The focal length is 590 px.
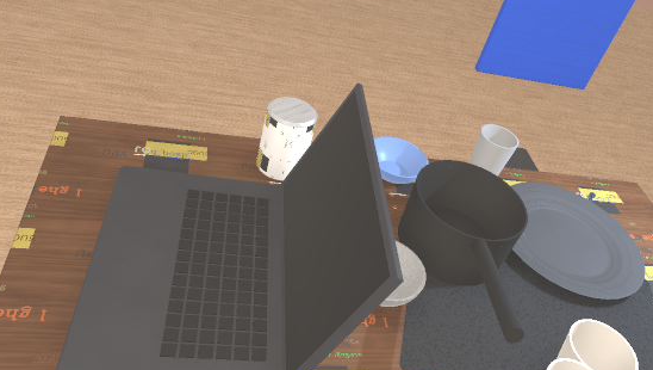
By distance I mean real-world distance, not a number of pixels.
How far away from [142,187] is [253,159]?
183 mm

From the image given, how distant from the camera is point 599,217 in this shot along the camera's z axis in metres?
1.014

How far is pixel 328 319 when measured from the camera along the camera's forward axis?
609mm

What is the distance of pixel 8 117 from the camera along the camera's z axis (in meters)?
2.292

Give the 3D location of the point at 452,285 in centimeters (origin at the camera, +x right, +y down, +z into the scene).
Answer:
(17.8, 14.3, 82.6)

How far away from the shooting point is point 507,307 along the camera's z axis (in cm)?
65.1

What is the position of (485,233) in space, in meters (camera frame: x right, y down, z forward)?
(0.253, 0.077, 0.924)

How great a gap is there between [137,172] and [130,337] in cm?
26.7

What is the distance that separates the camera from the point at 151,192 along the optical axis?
817 millimetres

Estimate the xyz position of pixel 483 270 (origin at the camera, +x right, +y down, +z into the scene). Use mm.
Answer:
(194, 106, 719)

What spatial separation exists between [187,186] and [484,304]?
44.4 cm

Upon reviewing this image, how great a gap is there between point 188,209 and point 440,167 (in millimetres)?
371

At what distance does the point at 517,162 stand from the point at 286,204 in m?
1.526

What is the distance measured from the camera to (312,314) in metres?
0.642

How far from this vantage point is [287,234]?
78.9 cm

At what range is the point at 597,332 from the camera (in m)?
0.724

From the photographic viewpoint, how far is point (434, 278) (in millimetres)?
829
